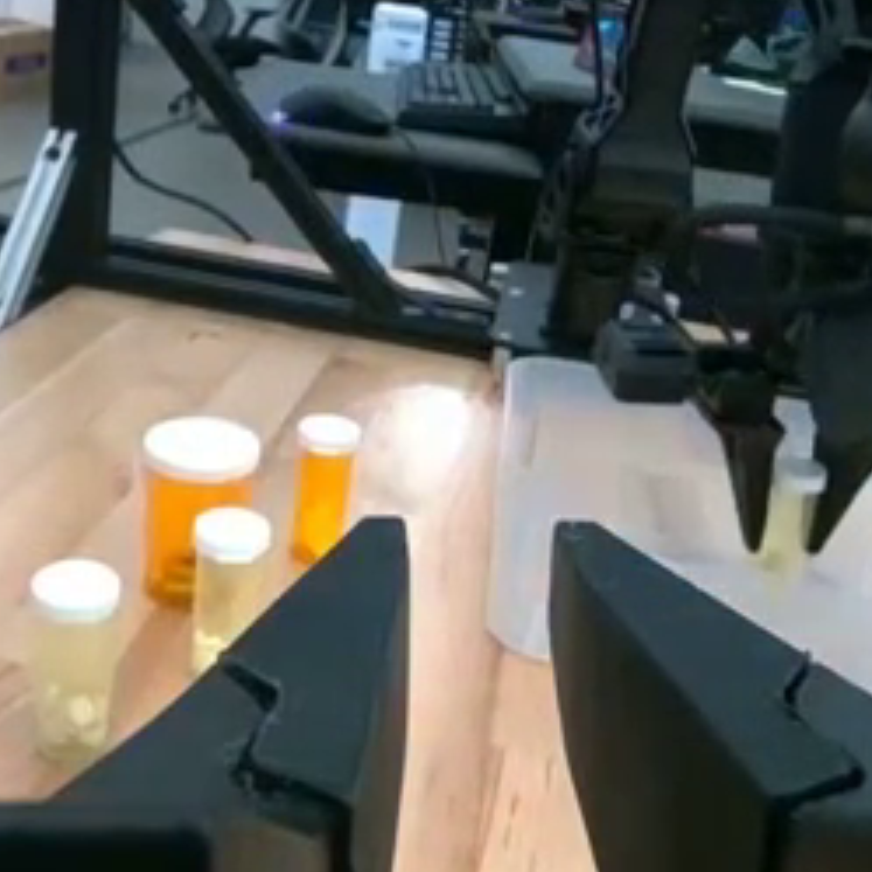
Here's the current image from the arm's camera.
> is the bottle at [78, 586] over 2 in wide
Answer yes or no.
No.
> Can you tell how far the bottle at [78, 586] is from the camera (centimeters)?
Close to 34.6 cm.
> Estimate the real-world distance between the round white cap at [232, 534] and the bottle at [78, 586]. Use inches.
It comes to 2.5 in.
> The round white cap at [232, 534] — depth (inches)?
15.5 in from the camera.
